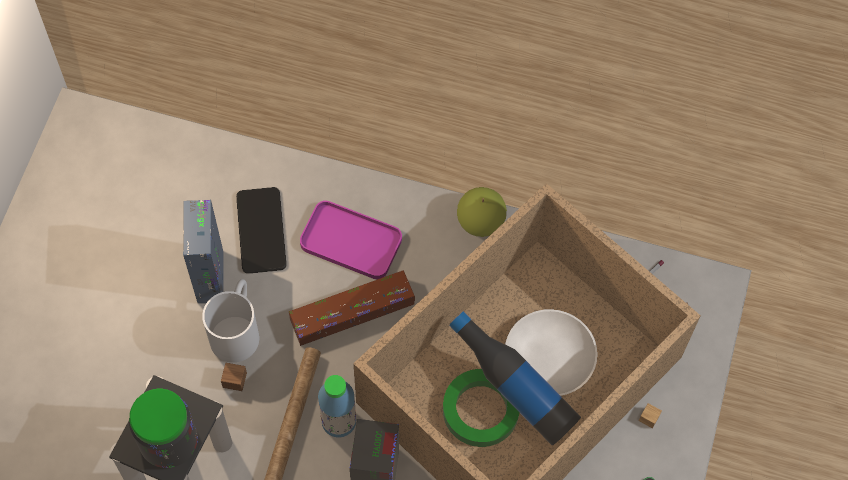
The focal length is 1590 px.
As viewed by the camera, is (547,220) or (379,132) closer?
(547,220)

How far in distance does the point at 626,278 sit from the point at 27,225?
93.9 centimetres

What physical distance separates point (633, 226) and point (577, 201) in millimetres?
128

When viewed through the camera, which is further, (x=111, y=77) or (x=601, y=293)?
(x=111, y=77)

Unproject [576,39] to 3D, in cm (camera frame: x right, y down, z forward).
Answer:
(33.7, -44.3, 351.7)

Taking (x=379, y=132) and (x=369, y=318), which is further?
(x=379, y=132)

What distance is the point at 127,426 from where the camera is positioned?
220.9 centimetres

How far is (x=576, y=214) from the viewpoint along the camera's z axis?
2.336 metres

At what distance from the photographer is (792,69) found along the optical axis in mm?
3493

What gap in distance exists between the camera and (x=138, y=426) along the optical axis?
209.2 cm

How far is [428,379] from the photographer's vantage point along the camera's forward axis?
2402 mm

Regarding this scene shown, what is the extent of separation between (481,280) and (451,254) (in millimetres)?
107

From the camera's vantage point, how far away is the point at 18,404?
237.9 centimetres

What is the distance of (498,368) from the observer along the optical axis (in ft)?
7.577

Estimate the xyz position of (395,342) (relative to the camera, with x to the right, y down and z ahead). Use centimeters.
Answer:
(-4.1, 14.6, 227.5)

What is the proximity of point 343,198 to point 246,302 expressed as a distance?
269 millimetres

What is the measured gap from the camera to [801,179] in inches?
133.04
